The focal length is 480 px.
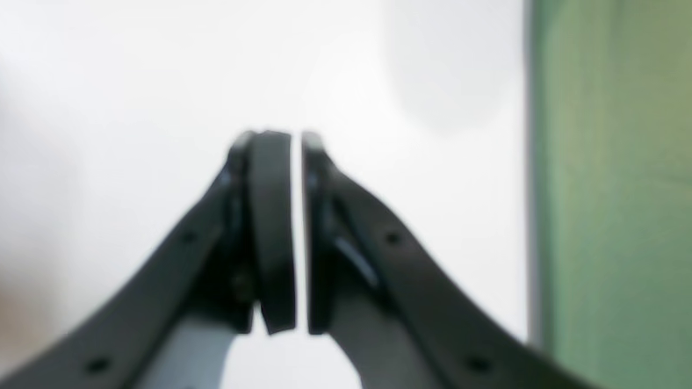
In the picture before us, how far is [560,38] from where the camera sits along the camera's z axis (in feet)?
1.004

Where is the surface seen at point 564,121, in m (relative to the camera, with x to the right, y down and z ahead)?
(0.123, -0.041, 0.290)

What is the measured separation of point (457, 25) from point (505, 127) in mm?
66

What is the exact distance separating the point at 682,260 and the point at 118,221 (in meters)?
0.297

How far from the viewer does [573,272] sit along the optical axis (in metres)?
0.265

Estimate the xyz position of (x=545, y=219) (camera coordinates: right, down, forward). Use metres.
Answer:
(0.105, 0.013, 0.269)

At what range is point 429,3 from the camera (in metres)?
0.288

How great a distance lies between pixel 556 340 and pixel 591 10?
20.4cm

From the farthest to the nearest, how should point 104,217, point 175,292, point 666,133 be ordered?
point 666,133 > point 104,217 > point 175,292

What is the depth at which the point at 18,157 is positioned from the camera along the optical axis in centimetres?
19.9

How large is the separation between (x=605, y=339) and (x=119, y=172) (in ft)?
0.832

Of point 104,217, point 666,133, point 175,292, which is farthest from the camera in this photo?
point 666,133

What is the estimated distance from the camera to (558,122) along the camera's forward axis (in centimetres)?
28.9

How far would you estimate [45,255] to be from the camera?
0.630 feet

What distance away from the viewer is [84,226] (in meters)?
0.200

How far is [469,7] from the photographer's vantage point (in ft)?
0.968

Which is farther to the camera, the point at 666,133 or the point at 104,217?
the point at 666,133

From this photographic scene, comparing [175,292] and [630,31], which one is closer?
[175,292]

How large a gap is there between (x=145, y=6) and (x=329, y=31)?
97 millimetres

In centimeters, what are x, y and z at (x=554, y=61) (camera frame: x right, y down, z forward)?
(12.2, -7.8, 30.0)

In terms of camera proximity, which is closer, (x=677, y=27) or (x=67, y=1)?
(x=67, y=1)

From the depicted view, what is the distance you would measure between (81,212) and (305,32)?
0.146 m

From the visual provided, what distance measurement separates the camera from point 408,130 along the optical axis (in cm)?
26.1
